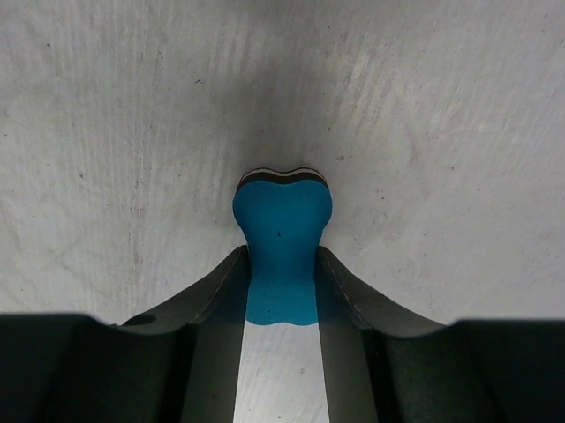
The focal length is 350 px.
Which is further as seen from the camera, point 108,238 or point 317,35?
point 108,238

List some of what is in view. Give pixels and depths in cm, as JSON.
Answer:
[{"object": "eraser", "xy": [282, 238], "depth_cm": 14.4}]

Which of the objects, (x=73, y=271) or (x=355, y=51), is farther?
(x=73, y=271)

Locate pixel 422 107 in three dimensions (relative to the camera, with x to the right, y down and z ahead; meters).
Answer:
(0.057, -0.045, 0.141)

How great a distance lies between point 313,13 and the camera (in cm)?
12.6

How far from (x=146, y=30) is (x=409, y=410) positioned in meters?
0.14

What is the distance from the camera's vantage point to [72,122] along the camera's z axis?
0.14 meters

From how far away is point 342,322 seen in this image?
8.2 cm

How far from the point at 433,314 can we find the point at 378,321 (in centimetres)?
13.9

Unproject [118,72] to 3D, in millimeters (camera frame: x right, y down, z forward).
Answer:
(-65, -57, 135)

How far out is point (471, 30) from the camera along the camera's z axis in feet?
0.42

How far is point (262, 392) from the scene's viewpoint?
0.22 m

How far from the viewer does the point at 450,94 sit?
13.9 centimetres

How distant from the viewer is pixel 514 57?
13.3cm

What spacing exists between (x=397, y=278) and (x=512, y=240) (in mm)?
59

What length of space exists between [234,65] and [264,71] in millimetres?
12

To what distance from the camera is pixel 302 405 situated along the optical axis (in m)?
0.23
